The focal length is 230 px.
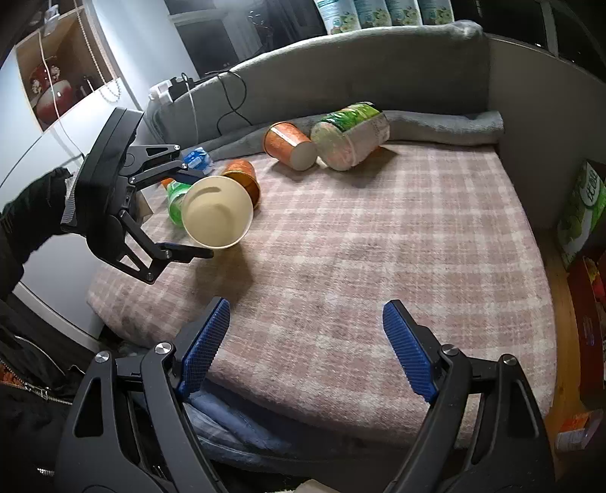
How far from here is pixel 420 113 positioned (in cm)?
29.7

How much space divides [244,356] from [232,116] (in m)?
0.485

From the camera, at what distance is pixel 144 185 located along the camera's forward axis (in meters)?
0.198

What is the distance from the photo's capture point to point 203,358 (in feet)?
0.251

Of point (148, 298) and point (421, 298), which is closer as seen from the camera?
point (421, 298)

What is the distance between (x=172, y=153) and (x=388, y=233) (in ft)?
0.831

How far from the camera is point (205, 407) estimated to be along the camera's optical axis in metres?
0.179

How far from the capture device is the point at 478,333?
13.4 centimetres

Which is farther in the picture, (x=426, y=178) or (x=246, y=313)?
(x=426, y=178)

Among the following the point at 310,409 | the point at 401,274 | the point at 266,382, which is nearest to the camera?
the point at 310,409

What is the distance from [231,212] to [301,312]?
4.78 inches

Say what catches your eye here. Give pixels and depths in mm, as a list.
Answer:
- plaid blanket (379, 243): 225 mm
- grey cushion wall (379, 76): 305 mm
- cup (217, 212): 227 mm

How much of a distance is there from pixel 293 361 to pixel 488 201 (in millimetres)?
270

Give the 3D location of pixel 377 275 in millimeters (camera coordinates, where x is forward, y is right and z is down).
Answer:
(203, 66, 33)

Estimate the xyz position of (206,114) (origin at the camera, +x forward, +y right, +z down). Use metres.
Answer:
(0.474, -0.237, -0.303)

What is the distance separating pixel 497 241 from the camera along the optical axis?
0.175 m

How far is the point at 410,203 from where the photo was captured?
24.9 centimetres

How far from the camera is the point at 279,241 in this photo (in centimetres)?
27.3
